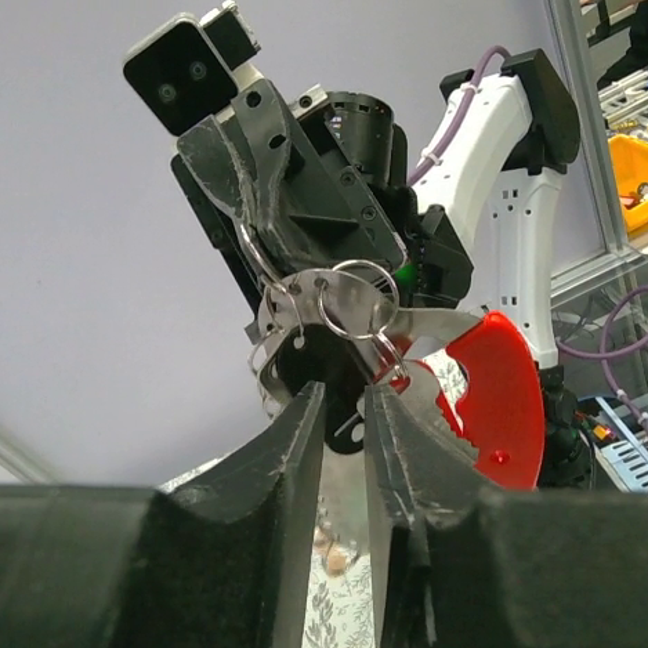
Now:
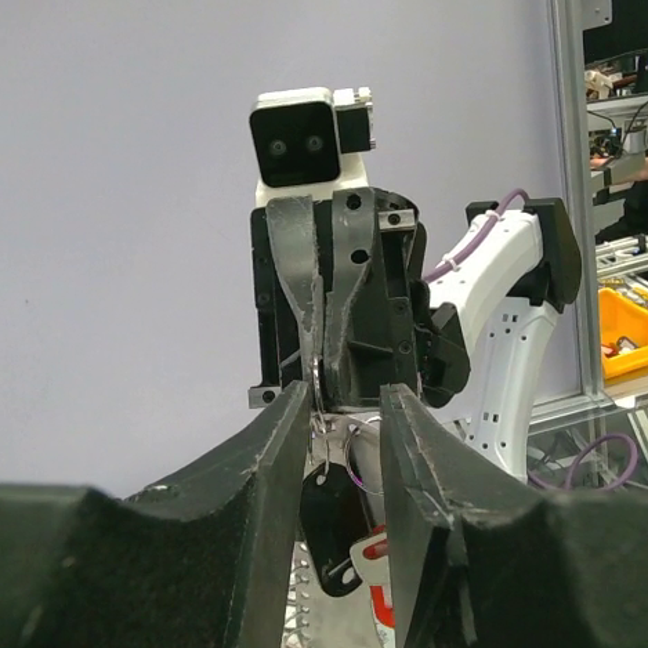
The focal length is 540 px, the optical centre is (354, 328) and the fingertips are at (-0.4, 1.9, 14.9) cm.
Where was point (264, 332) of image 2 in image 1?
[235, 269]
